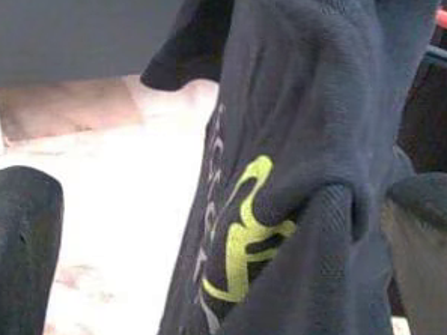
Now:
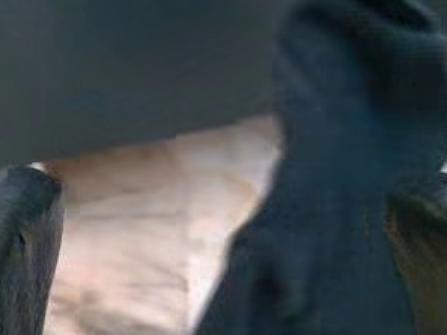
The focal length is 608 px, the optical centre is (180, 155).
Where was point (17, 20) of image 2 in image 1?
out of view
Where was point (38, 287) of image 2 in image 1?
on the gripper
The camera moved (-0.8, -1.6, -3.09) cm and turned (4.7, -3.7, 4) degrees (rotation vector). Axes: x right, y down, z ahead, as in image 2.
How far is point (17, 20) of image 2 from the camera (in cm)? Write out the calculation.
Match in image 1: out of view, so can't triangulate
Estimated depth ≈ 86.2 cm
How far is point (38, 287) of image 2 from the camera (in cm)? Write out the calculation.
Match in image 1: it moves with the camera, so can't triangulate
Estimated depth ≈ 8.6 cm
